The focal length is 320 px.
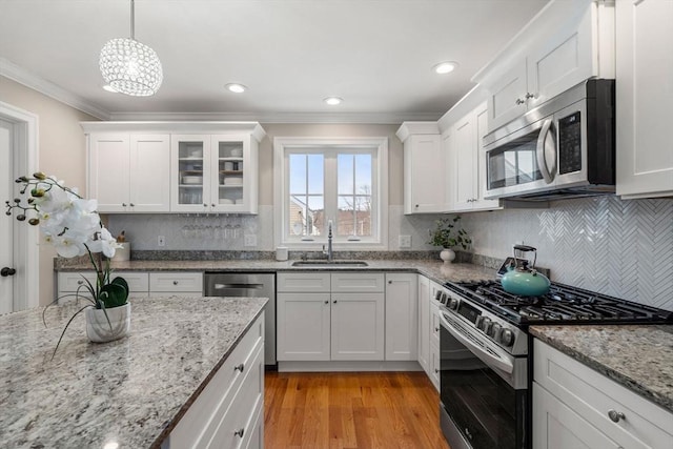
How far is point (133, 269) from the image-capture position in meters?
2.74

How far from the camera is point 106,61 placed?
1.43 metres

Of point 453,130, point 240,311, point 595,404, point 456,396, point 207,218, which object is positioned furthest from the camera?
point 207,218

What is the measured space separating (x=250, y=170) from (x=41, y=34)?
5.39 ft

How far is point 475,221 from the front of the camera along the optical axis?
304 centimetres

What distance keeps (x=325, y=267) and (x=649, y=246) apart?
2065 mm

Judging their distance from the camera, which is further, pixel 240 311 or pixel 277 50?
pixel 277 50

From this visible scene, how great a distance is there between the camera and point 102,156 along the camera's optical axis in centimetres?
306

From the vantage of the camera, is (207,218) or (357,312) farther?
(207,218)

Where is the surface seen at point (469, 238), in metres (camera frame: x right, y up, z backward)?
(1.33, -0.14, -3.15)

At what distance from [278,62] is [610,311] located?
2.42 m

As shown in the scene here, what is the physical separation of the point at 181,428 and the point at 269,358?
7.20 feet

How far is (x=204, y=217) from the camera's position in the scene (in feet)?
11.0

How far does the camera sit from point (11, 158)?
8.10 feet

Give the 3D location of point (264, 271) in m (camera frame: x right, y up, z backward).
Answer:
(-0.63, -0.42, -2.77)

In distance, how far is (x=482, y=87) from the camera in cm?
212

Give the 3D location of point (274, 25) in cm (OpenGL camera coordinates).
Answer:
(-37, 118, -188)

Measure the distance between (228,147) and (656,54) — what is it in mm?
2965

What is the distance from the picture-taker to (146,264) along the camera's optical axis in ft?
9.78

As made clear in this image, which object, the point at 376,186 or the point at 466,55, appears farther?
the point at 376,186

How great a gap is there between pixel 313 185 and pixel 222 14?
6.26 feet

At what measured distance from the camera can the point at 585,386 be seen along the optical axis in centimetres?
101

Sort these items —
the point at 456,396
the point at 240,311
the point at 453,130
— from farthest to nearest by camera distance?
the point at 453,130 > the point at 456,396 > the point at 240,311
